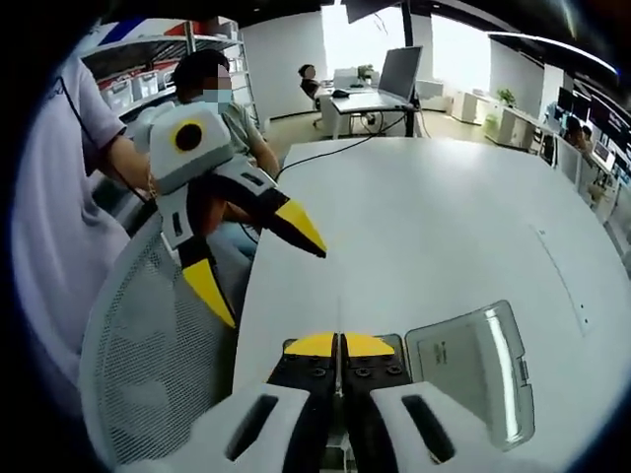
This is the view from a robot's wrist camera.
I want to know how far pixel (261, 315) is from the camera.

Roughly 25.4 cm

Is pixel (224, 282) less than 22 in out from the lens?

Yes

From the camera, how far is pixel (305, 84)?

Roughly 264.7 cm

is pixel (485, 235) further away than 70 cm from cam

No

